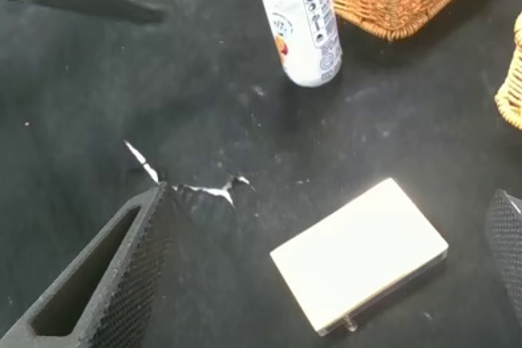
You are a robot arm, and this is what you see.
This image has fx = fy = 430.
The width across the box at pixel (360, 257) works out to 6.4cm.
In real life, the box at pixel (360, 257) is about 9.7cm long.
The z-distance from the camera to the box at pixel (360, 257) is 27.3cm.
